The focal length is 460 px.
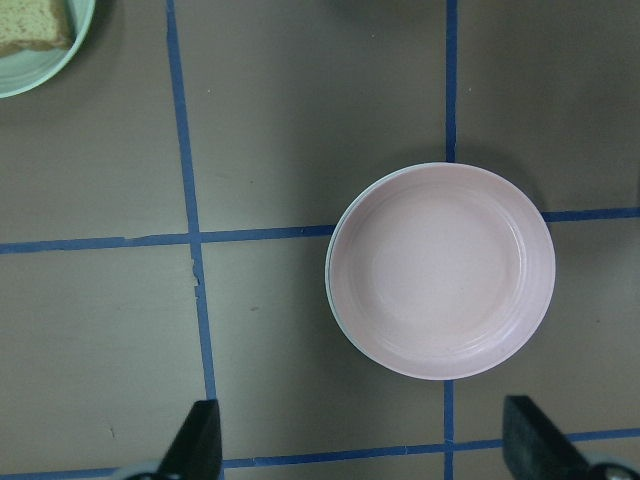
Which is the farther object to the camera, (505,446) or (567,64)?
(567,64)

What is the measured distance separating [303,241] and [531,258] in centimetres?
22.0

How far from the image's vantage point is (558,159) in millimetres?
436

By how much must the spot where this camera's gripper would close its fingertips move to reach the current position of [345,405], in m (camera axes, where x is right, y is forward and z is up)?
(0.011, 0.316, -0.111)

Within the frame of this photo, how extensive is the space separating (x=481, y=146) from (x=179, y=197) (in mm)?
284

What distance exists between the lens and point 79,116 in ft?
1.346

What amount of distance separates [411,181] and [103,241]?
11.39 inches

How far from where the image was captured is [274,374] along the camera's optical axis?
1.530 ft

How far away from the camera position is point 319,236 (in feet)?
1.451

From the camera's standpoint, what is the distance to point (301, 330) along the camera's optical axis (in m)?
0.459

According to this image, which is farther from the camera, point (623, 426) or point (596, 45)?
point (623, 426)

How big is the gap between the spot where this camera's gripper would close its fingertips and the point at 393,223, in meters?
0.287

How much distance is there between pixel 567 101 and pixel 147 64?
38.0 centimetres

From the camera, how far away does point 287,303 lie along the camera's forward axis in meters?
0.454

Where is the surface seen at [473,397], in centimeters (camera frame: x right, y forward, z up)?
(15.6, 48.1, -16.2)

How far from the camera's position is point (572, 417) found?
1.609ft

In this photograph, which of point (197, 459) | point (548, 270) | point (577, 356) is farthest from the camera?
point (577, 356)

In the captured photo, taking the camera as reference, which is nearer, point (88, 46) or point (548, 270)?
point (88, 46)

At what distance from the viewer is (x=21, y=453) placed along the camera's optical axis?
47.0 cm

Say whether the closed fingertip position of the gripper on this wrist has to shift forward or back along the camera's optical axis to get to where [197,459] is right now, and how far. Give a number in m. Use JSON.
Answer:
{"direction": "back", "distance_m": 0.039}

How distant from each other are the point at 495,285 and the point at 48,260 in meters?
0.425

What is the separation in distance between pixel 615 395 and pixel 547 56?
353 millimetres

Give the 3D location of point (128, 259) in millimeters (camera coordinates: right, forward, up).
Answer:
(-183, 437, -17)

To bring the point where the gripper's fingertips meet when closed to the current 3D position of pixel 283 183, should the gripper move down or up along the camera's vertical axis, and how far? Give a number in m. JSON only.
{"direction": "up", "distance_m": 0.112}

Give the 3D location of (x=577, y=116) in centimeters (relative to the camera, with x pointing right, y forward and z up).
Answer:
(23.6, 43.0, 11.6)

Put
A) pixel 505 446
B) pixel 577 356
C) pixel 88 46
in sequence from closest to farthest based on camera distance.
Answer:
pixel 505 446 → pixel 88 46 → pixel 577 356

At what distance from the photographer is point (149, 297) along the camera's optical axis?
445 millimetres
